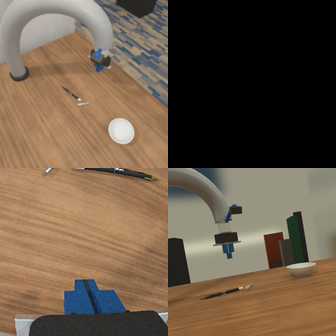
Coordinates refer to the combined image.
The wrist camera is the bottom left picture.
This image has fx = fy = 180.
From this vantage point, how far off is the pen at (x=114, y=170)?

approx. 22.3 centimeters

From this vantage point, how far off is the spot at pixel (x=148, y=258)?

approx. 27.8 centimeters

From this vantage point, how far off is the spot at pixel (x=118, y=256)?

approx. 26.7 centimeters

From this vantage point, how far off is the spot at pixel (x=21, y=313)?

approx. 26.4 centimeters

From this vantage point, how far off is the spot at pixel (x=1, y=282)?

approx. 24.4 centimeters

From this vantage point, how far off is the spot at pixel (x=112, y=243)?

approx. 25.9 centimeters

